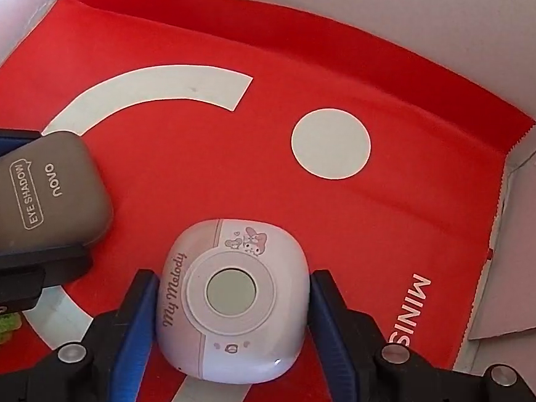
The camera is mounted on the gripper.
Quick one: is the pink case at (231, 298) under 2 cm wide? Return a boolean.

False

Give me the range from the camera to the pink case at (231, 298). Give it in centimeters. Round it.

10 cm

